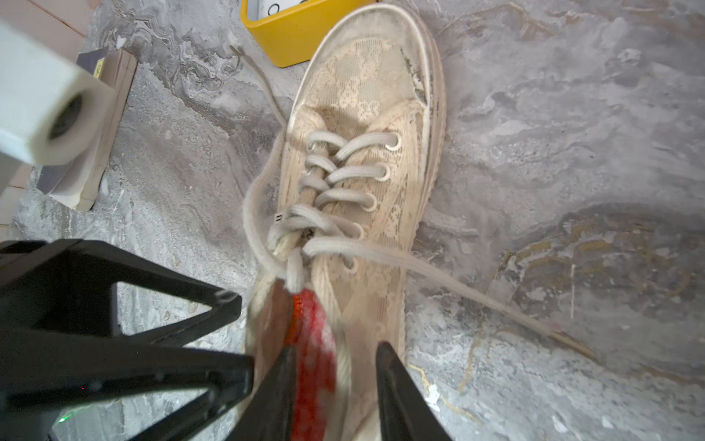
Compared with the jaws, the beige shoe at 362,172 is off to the right.
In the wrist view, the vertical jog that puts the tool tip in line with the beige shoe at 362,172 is 5 centimetres up.
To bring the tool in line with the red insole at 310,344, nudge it left.
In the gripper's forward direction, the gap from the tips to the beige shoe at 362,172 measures 6 centimetres.
